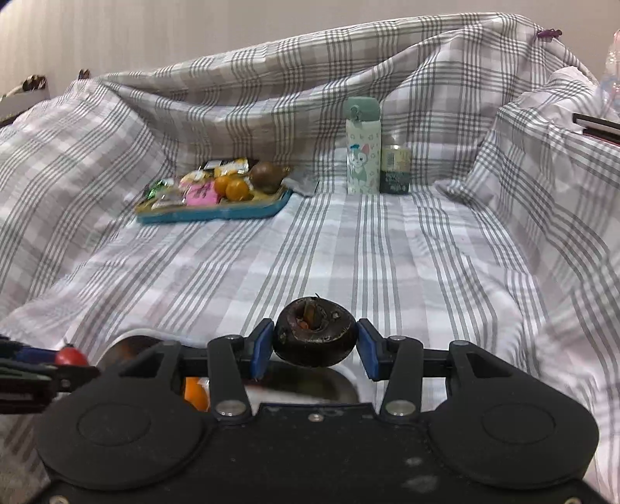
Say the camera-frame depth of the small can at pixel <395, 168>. Seen from the camera, the small can at pixel <395, 168> lies at a depth of 50.8cm.
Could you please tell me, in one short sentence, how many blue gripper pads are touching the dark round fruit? Two blue pads are touching it.
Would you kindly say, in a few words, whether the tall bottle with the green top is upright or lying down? It is upright.
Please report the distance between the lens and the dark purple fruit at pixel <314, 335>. The camera's distance to the dark purple fruit at pixel <314, 335> comes out to 12.5cm.
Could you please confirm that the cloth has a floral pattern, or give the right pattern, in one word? Plaid.
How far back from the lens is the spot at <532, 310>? The distance between the lens and the spot at <532, 310> is 24.6cm.
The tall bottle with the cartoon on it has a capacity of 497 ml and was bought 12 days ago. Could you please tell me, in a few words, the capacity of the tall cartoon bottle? 497 ml.
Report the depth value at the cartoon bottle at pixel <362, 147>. From where the picture was taken, the cartoon bottle at pixel <362, 147> is about 48.7cm away.
